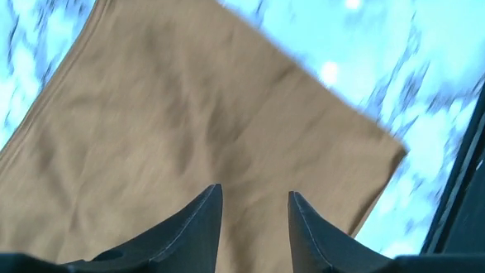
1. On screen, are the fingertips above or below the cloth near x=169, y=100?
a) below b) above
a
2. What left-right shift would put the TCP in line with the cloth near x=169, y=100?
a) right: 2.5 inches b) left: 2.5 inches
b
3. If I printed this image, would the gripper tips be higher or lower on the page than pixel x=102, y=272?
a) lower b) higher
b
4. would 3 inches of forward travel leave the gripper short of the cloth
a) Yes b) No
a
